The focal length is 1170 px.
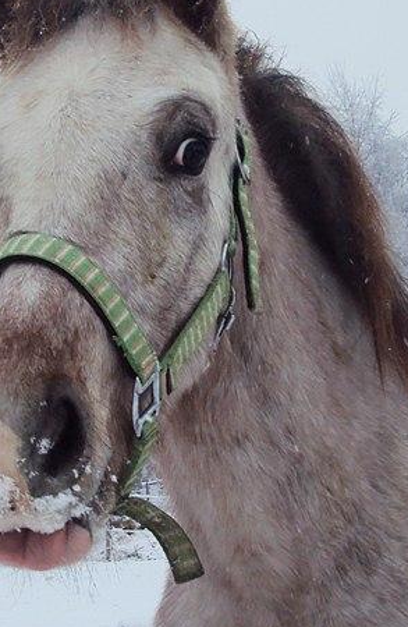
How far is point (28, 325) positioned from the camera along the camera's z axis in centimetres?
173

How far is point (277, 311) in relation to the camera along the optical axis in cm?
233

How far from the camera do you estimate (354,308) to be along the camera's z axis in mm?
2471

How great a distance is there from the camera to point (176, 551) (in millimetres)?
2101

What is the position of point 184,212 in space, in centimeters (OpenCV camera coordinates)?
(-3, -17, 201)

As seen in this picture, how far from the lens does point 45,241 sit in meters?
1.81

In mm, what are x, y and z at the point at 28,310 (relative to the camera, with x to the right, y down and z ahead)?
(-256, -3, 1738)

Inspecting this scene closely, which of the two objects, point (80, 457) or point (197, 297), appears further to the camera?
point (197, 297)

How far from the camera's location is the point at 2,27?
2.39 metres

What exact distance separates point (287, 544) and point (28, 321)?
0.77m

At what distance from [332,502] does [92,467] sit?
696 millimetres

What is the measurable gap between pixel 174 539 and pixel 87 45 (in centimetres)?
89

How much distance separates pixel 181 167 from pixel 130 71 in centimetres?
19

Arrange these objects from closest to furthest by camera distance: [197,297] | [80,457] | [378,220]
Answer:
[80,457] → [197,297] → [378,220]

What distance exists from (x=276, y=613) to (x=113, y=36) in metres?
1.11

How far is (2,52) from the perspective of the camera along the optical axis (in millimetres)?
2363

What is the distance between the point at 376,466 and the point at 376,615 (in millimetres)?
308

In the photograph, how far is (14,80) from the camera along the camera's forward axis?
7.07 ft

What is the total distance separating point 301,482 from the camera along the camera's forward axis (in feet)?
7.37

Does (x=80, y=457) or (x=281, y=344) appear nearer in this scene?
(x=80, y=457)

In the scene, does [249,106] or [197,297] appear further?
[249,106]

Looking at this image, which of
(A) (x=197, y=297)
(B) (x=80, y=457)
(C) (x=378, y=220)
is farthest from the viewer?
(C) (x=378, y=220)

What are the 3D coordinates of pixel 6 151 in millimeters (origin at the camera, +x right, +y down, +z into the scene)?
(-327, -265, 2003)
